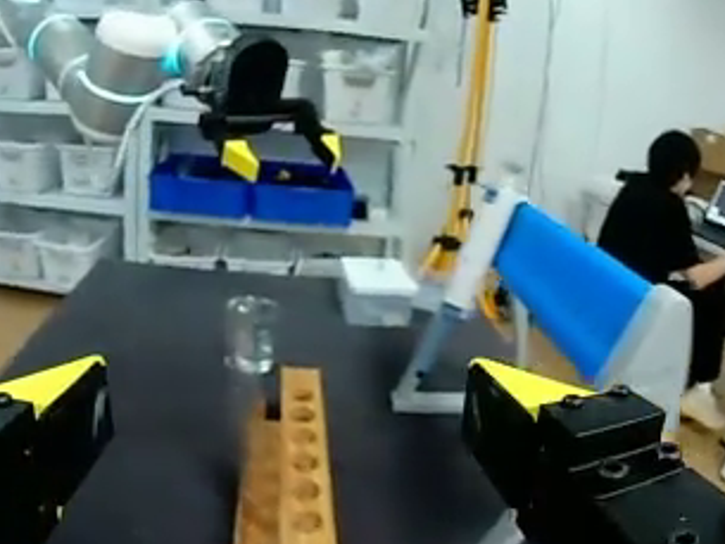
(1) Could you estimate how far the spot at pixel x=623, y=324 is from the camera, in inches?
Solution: ~10.3 inches.
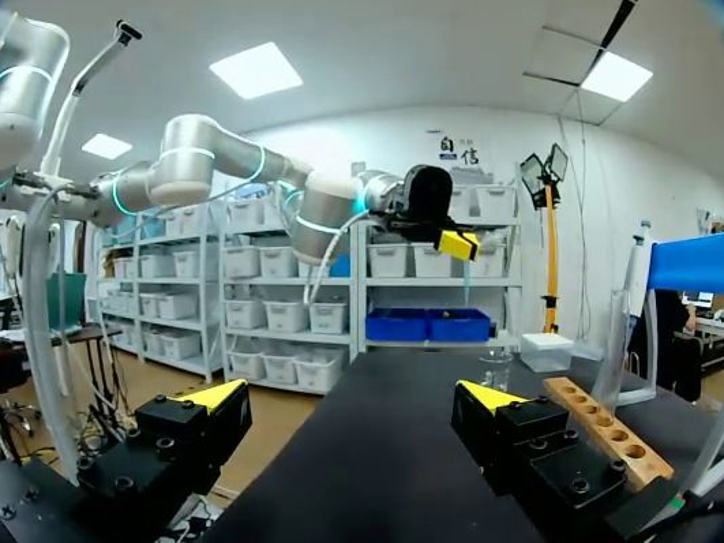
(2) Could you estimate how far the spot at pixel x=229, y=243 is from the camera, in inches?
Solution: ~103.3 inches.
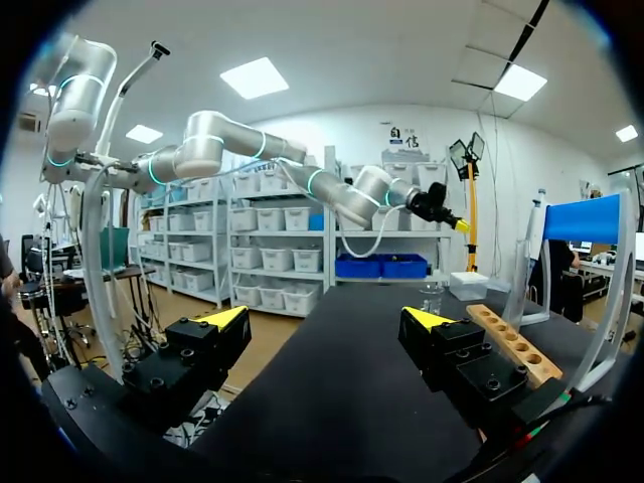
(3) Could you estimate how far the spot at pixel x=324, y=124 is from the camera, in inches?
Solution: ~99.3 inches.
